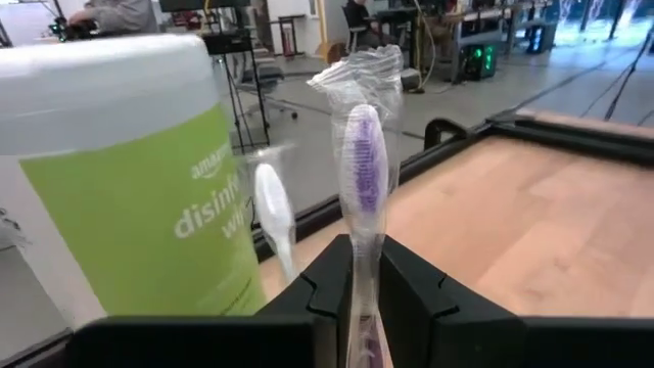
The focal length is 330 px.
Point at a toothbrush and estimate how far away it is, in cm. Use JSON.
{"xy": [276, 219], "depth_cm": 13.7}
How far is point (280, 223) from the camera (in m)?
0.137
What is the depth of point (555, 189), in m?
0.406
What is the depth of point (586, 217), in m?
0.352
